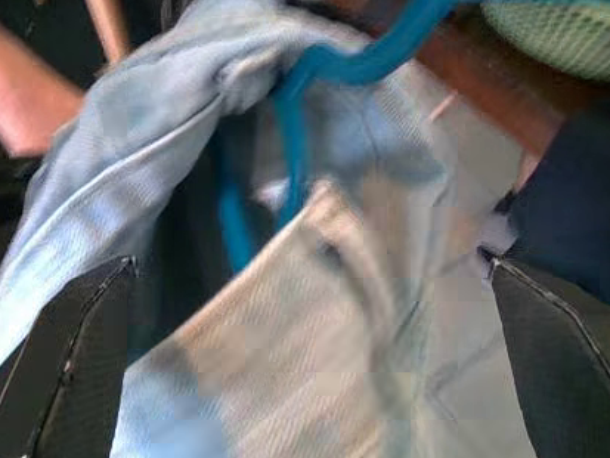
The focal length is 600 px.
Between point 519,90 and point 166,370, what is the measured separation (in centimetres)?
56.8

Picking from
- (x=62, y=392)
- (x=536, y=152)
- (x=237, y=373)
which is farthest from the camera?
(x=536, y=152)

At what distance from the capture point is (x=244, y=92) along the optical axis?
137mm

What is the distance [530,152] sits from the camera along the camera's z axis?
2.047 ft

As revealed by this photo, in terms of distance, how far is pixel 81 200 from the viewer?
123mm

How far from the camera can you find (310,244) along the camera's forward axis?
12.8cm

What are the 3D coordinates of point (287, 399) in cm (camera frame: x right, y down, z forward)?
(-0.4, 3.5, 12.6)

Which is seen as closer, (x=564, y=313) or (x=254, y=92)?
(x=564, y=313)

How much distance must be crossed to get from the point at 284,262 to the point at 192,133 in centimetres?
3.8

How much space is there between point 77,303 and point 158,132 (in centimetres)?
5.7

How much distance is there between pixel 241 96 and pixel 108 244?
0.046 metres

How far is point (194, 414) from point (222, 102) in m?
0.068

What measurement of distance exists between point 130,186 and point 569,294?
8.6 cm

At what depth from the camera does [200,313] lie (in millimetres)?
113

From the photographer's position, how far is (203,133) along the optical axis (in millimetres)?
135

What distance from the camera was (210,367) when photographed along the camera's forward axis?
112 millimetres

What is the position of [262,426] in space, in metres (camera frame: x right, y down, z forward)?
(-0.009, 0.040, 0.124)

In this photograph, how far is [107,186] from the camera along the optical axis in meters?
0.123

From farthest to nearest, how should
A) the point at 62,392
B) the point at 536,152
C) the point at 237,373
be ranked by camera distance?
the point at 536,152 > the point at 237,373 > the point at 62,392

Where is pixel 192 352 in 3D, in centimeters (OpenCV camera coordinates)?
(-2.1, 2.3, 11.1)

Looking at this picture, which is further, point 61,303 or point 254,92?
point 254,92

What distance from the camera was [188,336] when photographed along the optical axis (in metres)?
0.112

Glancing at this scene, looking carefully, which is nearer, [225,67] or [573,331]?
[573,331]
